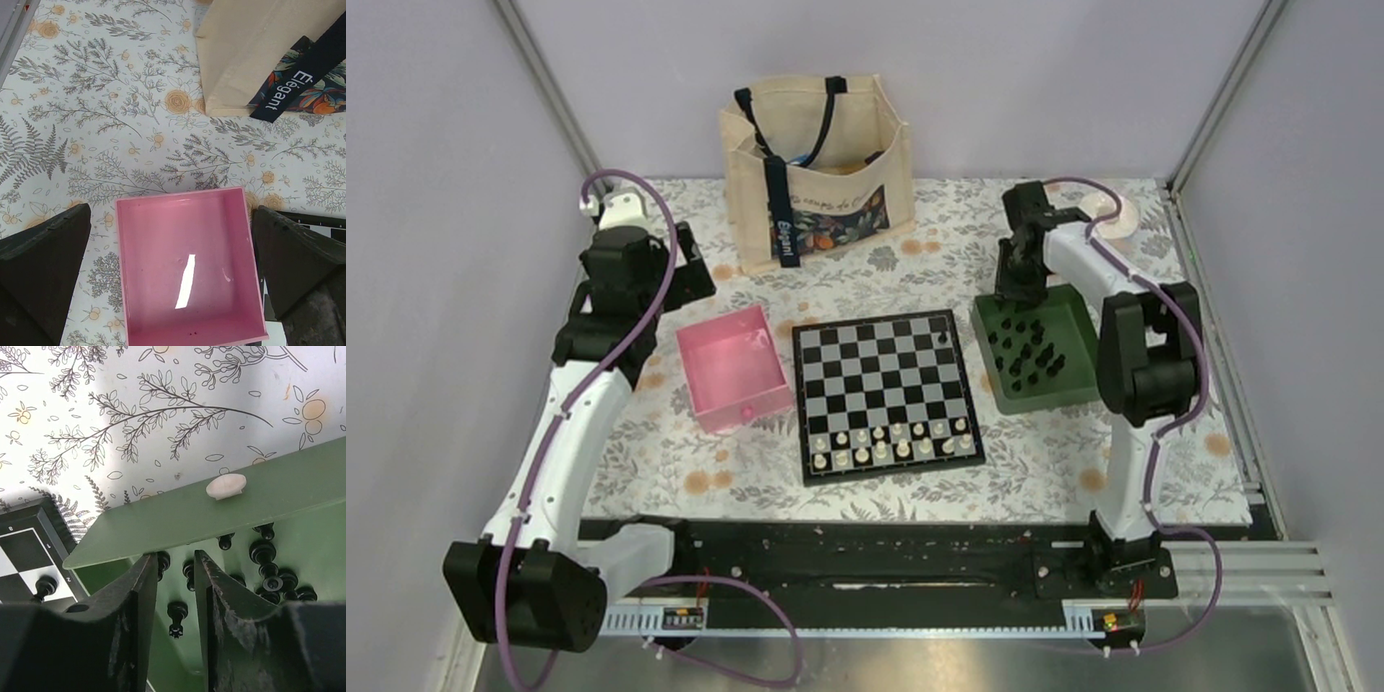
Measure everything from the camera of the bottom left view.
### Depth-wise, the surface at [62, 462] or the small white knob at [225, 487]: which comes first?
small white knob at [225, 487]

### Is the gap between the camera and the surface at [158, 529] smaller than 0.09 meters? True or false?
false

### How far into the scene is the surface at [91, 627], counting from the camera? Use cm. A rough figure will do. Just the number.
4

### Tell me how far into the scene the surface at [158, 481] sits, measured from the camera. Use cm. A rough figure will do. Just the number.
19

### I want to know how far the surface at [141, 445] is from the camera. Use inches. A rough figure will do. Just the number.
7

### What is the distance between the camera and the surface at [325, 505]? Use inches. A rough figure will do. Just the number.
5

